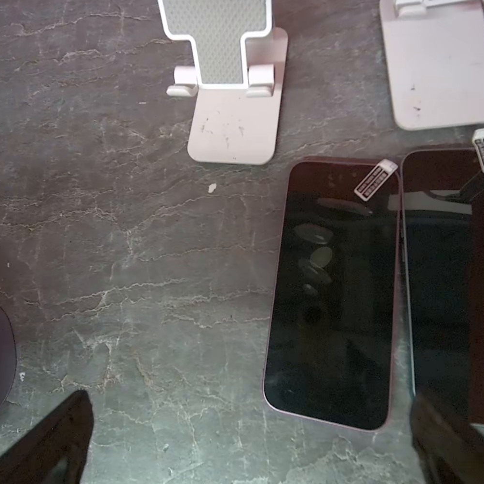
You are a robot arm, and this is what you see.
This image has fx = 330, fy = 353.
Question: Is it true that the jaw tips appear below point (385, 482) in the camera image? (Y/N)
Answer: N.

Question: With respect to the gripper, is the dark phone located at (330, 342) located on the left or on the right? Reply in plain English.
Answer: To center on the dark phone located at (330, 342), the arm must translate right.

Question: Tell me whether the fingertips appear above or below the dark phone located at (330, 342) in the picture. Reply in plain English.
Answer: In the picture, the fingertips are below the dark phone located at (330, 342).

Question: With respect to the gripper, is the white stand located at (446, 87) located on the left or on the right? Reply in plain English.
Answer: To center on the white stand located at (446, 87), the arm must translate right.

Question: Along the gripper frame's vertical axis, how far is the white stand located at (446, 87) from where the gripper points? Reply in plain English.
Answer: Viewed through the wrist-mounted camera, the white stand located at (446, 87) is displaced vertically from the gripper's boresight by 69mm up.

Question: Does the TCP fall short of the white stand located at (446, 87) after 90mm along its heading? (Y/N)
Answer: Y

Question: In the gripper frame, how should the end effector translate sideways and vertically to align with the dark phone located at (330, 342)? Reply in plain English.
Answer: To line the gripper up with the dark phone located at (330, 342) in its own frame, it should move 48mm right and 53mm down.

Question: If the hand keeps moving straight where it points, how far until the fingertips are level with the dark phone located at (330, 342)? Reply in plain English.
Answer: In the gripper's forward direction, the gap from the tips to the dark phone located at (330, 342) measures 80mm.

